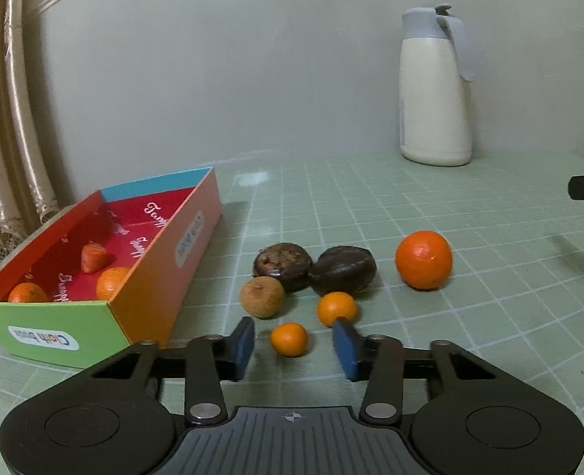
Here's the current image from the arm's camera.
**Question:** Which has the larger distance to the camera, the spot at pixel (463,230) or the brown longan located at (262,297)?
**Answer:** the spot at pixel (463,230)

**Question:** Which has the larger distance to the camera, the cream thermos jug located at (436,88) or the colourful open box located at (94,268)?
**Answer:** the cream thermos jug

**Question:** Which has the larger distance to the camera, the larger tangerine located at (424,259) or the small orange kumquat located at (289,339)?
**Answer:** the larger tangerine

**Question:** Which has the larger distance to the camera, the spot at pixel (316,410) or the spot at pixel (318,150)?
**Answer:** the spot at pixel (318,150)

**Question:** Which has the larger distance to the camera, the spot at pixel (269,80) or the spot at pixel (447,274)?
**Answer:** the spot at pixel (269,80)

**Question:** Which has the larger distance to the camera, the spot at pixel (473,329) or the spot at pixel (223,306)?
**Answer:** the spot at pixel (223,306)

**Question:** Length of the straight line joining the colourful open box located at (94,268) and the larger tangerine located at (424,259)?
**Answer:** ~289 mm

